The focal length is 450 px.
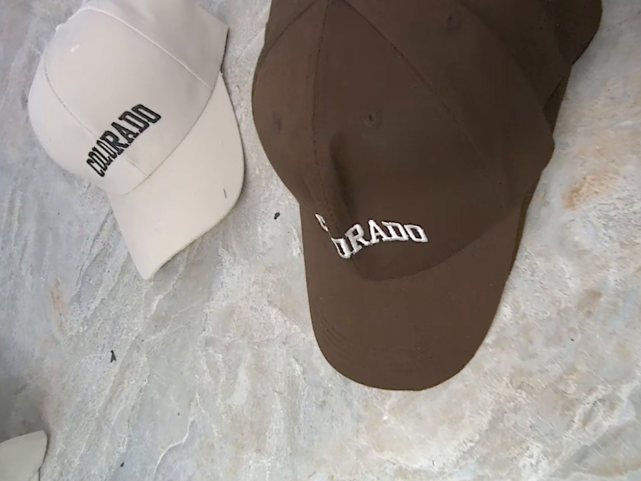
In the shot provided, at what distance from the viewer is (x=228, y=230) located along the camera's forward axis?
1.409 ft

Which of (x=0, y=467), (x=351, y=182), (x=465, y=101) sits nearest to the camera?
(x=465, y=101)

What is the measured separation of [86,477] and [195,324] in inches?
7.83

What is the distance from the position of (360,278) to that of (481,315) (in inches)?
3.31

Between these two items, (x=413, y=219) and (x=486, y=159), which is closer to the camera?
(x=486, y=159)

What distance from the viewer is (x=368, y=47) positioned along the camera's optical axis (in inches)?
8.00

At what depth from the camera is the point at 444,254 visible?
0.262 meters

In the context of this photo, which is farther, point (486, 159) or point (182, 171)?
point (182, 171)

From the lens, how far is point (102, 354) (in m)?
0.504

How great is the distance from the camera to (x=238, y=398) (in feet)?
1.315

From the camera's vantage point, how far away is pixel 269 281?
397 millimetres

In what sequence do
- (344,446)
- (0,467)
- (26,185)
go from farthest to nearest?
(26,185) > (0,467) > (344,446)

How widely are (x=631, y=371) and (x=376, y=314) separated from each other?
0.160 metres

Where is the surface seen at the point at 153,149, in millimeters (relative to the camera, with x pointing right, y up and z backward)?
(-139, 73, -429)

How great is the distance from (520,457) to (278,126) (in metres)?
0.235

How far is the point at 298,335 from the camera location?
37.4 cm

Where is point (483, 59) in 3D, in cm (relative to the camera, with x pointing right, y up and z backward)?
(7.7, 7.9, -20.4)

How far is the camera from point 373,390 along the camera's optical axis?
1.088ft

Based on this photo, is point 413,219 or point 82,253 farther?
point 82,253

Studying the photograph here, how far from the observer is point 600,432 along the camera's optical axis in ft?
0.800

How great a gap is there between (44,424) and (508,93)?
56.3 cm

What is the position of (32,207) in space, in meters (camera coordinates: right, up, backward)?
(-0.327, 0.035, -0.601)

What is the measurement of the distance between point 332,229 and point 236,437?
230 millimetres
